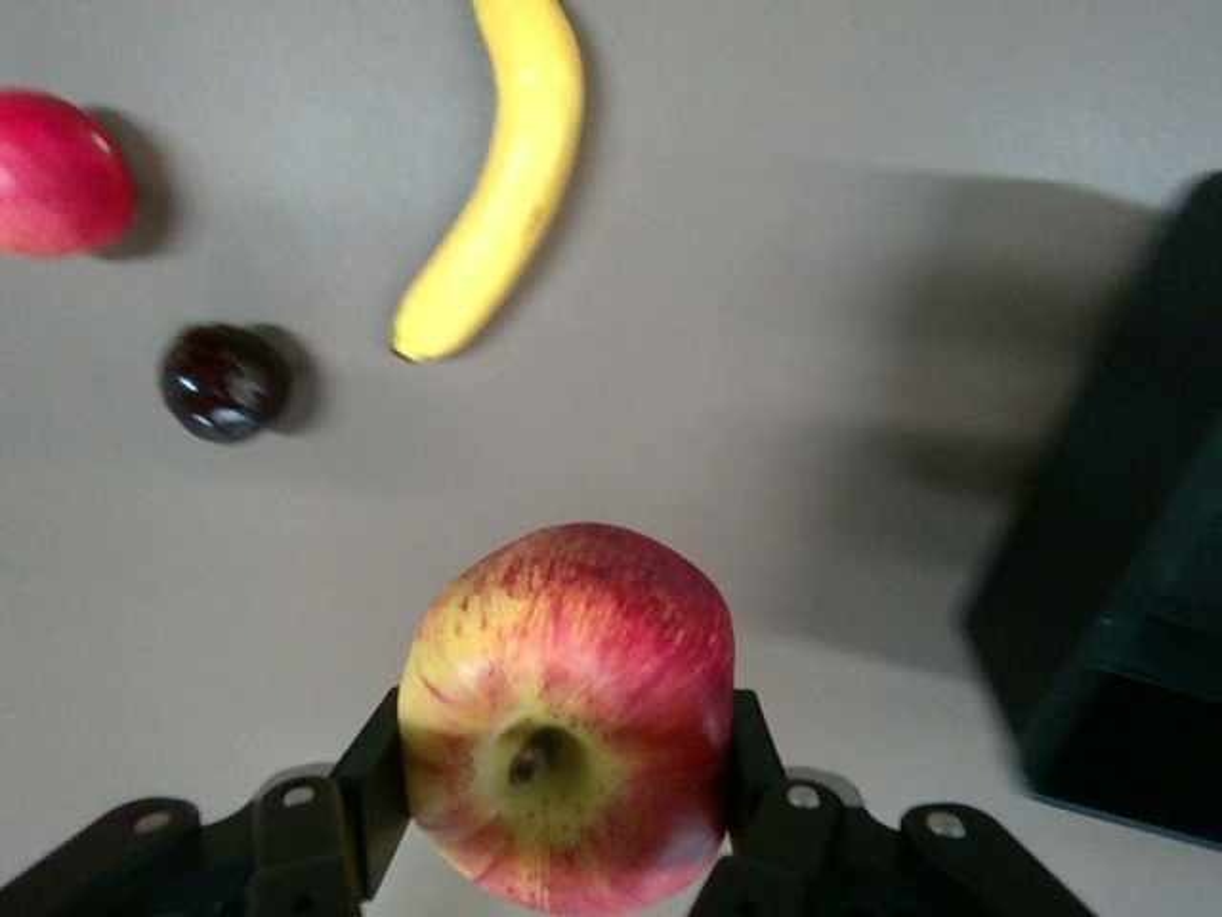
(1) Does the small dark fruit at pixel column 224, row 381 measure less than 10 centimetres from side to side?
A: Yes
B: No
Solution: A
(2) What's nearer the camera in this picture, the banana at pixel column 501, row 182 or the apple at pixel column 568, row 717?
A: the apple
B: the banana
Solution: A
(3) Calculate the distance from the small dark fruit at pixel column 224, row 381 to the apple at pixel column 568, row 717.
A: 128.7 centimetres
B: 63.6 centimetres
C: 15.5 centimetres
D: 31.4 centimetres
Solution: D
